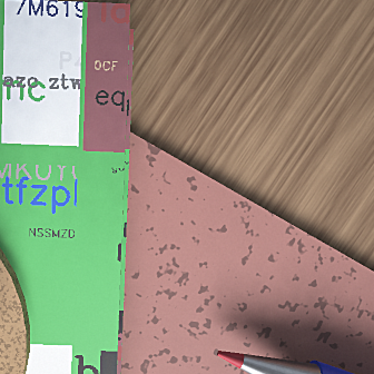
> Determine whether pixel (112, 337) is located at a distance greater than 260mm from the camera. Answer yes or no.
No
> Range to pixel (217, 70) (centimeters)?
The depth is 15.8cm.
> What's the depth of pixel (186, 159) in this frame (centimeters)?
I'd say 16.1cm.
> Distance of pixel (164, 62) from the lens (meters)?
Pixel (164, 62) sits about 0.156m away.
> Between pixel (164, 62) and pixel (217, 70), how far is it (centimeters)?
Looks like 1.9cm.
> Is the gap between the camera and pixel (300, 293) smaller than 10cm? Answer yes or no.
No
